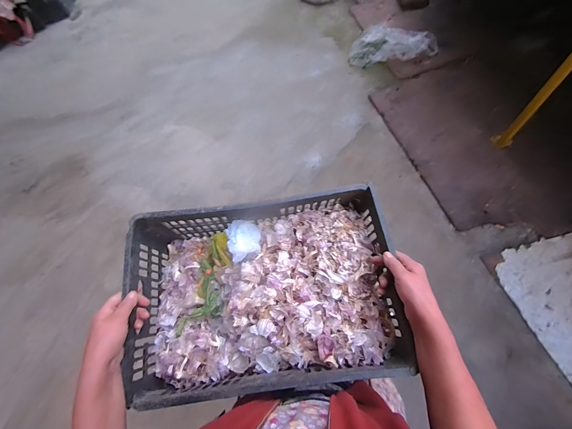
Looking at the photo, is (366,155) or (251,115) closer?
(366,155)

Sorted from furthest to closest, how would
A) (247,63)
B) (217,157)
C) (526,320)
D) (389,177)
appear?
1. (247,63)
2. (217,157)
3. (389,177)
4. (526,320)

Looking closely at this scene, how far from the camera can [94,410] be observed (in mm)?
365

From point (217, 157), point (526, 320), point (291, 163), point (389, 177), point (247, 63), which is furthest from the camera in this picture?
point (247, 63)

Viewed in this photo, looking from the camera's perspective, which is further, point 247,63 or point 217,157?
point 247,63

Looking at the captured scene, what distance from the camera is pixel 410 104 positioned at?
194.0 cm

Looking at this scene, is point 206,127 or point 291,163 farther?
point 206,127

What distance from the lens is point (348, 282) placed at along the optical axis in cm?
49.9

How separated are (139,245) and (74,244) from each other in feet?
6.269

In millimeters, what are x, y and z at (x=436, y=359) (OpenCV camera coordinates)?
(212, 206, 384)

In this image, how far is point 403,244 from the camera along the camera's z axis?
1585 millimetres

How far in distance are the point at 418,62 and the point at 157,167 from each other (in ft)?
7.013

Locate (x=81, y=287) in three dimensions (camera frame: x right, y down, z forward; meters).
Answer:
(-1.444, 0.512, 1.807)

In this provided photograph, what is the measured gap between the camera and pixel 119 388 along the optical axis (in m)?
0.394

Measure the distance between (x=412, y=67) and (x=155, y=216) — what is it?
2.199 meters

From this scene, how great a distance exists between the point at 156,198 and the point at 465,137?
7.113 ft

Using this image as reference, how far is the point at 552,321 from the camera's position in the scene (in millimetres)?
1226

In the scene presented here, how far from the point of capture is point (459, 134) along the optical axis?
1.780 m

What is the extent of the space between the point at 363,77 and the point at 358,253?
1986 millimetres

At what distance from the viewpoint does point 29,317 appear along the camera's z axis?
1688mm

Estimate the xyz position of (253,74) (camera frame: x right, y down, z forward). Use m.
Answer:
(-0.297, -1.233, 2.307)

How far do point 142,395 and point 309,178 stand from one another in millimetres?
1489

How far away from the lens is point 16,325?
5.439 ft
